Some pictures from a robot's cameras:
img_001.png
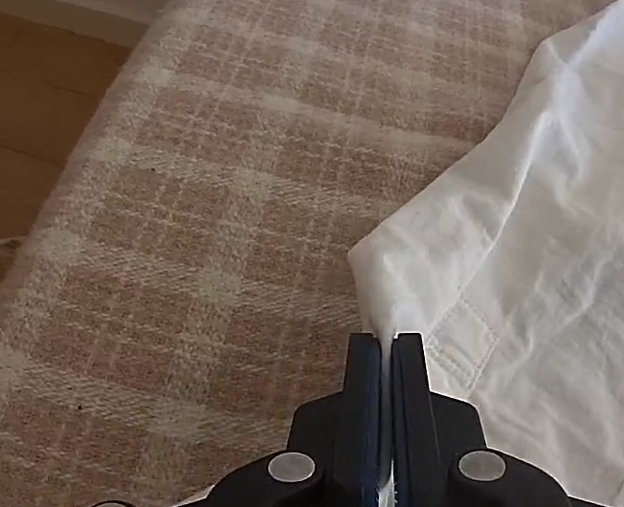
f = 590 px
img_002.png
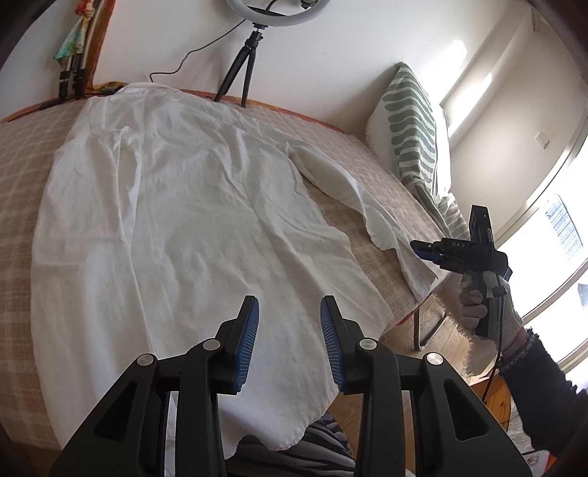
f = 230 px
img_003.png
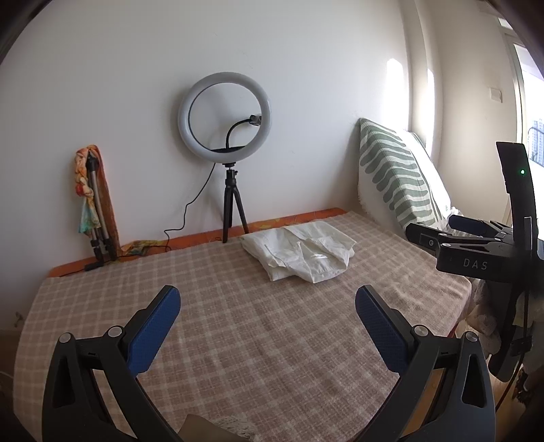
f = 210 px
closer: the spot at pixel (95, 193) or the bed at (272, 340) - The bed at (272, 340)
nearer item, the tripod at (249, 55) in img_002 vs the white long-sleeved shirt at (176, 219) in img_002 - The white long-sleeved shirt
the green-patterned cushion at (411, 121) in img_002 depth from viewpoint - 64.6 cm
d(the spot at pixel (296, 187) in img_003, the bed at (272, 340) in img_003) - 56.5 cm
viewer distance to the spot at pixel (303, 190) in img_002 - 32.1 cm
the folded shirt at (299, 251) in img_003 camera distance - 50.2 cm
